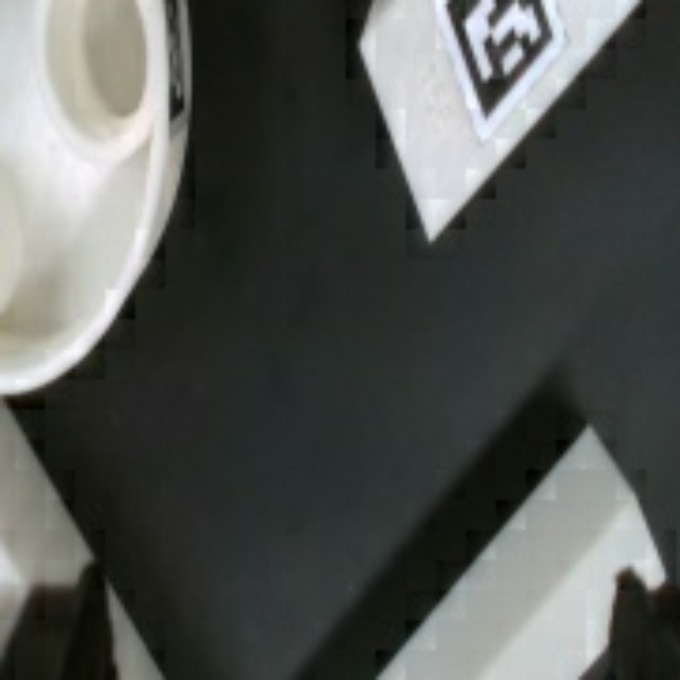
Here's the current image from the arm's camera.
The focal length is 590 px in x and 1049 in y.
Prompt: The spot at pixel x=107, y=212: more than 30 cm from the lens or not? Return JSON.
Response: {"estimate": false}

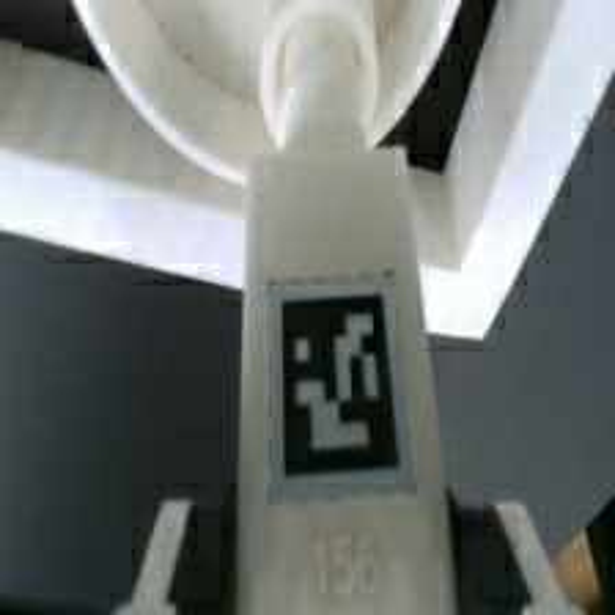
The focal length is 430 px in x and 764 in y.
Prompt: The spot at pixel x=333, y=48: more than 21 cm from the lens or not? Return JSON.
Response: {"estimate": false}

